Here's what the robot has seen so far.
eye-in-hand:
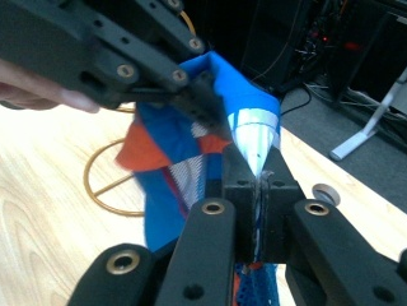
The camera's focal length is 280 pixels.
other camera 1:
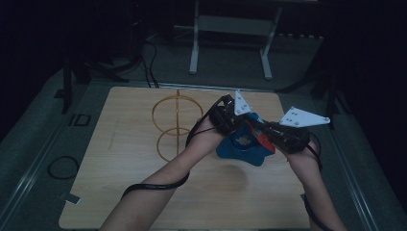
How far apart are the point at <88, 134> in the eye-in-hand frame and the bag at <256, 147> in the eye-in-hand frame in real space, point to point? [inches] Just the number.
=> 17.6
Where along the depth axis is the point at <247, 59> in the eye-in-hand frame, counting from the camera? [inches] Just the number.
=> 65.7
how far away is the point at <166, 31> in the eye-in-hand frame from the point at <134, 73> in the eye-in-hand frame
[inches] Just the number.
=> 1.5
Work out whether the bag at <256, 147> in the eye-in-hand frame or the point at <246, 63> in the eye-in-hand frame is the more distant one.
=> point at <246, 63> in the eye-in-hand frame
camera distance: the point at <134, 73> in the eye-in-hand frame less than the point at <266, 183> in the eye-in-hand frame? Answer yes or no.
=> No.
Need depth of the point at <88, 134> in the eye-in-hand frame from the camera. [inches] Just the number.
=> 19.1
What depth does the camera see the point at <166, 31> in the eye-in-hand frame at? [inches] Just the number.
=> 5.3
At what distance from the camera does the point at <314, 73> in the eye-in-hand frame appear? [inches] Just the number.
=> 77.4
